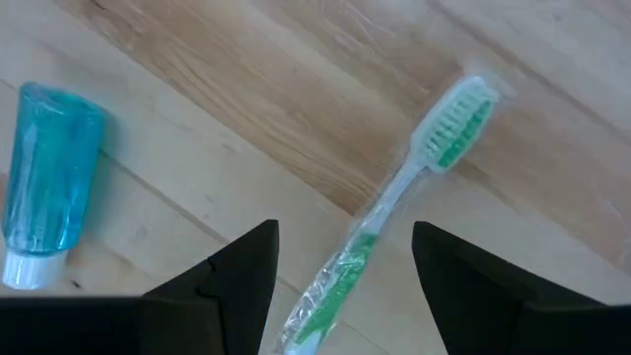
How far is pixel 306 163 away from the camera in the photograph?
127 mm

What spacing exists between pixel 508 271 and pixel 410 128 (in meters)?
0.061

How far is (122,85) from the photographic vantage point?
0.133 metres

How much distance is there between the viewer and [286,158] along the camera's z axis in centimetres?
12.8

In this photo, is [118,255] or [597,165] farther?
[118,255]

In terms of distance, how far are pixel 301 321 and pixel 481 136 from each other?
108 mm

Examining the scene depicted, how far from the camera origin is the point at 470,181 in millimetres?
117

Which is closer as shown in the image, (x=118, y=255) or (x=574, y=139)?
(x=574, y=139)

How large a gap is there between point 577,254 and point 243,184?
131 mm

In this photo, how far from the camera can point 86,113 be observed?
123 mm

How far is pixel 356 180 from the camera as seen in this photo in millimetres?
125

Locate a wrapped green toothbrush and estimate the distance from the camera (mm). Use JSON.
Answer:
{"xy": [359, 248], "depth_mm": 133}

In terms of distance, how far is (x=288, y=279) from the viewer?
5.65 inches

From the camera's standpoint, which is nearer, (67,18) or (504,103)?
(504,103)

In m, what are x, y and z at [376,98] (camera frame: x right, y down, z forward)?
(0.022, -0.029, 0.116)

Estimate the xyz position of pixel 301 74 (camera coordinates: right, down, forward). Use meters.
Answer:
(-0.005, -0.039, 0.119)

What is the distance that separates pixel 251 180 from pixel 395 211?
2.35 inches

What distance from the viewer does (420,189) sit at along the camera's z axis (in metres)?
0.122
